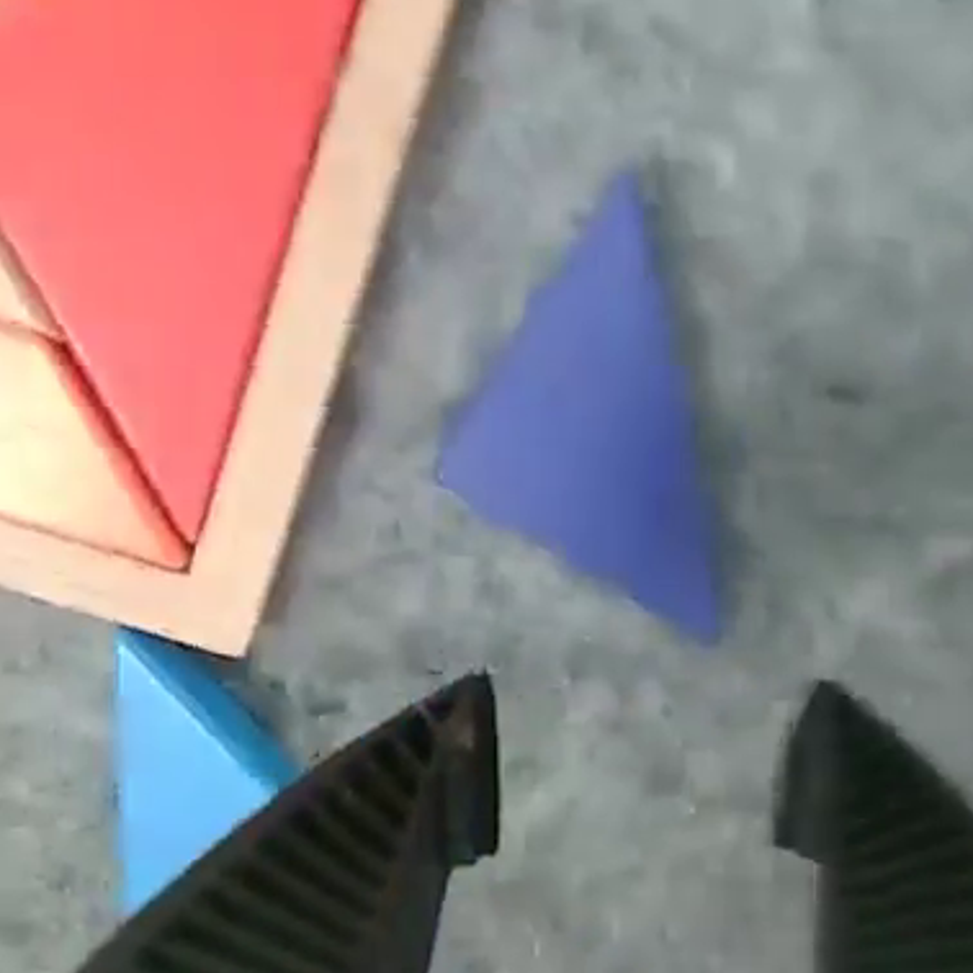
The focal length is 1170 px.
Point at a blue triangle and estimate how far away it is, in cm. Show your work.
Position in the image: (570, 451)
Opposite edges: (443, 454), (688, 405)
Size in the image = √((688 − 443)² + (454 − 405)²) = 250 px
Real size ≈ 3.4 cm
Depth = focal length × real size / size in the image = 1170 × 3.4 / 250 = 15.9 cm
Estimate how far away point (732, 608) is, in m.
0.170
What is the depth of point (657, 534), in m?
0.163
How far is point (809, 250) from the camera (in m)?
0.157
